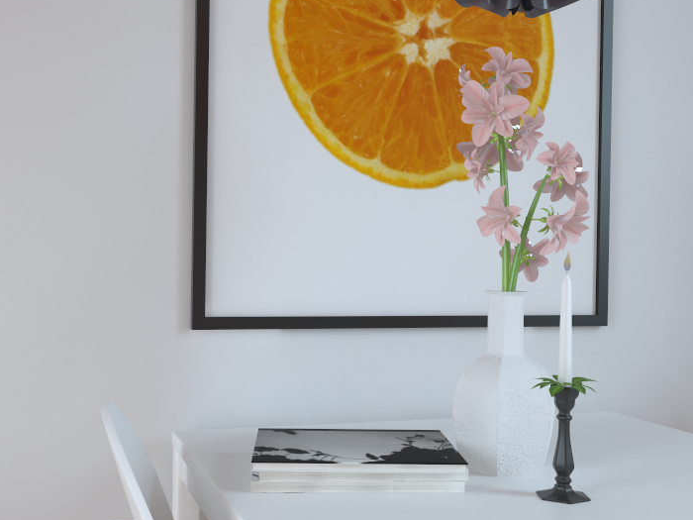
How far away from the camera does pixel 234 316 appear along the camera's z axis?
1459 mm

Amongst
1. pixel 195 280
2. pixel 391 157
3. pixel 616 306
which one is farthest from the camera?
pixel 616 306

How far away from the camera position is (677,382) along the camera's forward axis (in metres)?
1.77

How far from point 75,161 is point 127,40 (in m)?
0.21

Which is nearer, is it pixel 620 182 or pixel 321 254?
pixel 321 254

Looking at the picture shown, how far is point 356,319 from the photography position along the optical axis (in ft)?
5.00

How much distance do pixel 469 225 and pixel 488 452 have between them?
555 millimetres

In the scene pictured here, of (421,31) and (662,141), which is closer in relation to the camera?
(421,31)

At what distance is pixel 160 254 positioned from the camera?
143 cm

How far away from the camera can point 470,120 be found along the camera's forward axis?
1.20 m

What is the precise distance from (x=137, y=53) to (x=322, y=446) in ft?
2.34

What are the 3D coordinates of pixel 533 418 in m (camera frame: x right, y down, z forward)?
(0.24, 0.21, 1.14)

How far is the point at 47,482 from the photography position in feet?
4.49

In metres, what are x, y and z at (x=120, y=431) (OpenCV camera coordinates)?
(-0.29, 0.22, 1.10)

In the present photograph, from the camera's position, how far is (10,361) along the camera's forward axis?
4.43ft

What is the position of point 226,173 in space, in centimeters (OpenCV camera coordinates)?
(-20, -14, 145)

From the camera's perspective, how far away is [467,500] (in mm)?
1027

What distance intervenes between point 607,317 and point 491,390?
25.1 inches

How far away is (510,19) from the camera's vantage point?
1.63 metres

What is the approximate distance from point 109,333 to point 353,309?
0.42 metres

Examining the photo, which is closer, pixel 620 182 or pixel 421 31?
pixel 421 31

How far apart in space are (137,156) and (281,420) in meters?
0.51

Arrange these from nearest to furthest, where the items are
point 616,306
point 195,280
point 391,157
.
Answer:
point 195,280 → point 391,157 → point 616,306
